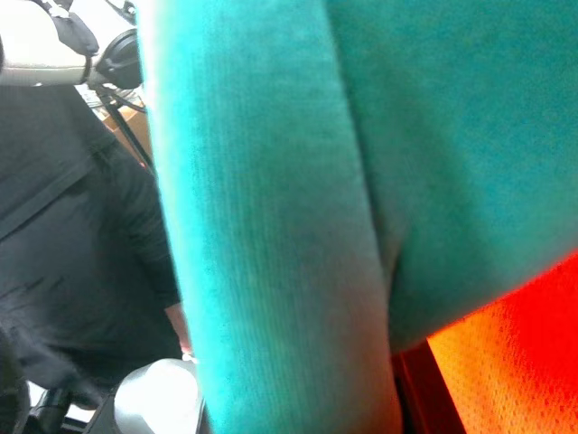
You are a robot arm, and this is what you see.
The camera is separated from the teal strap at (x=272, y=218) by 5.3 cm.
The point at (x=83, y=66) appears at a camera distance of 32.8 cm.
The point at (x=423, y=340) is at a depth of 7.2 cm.
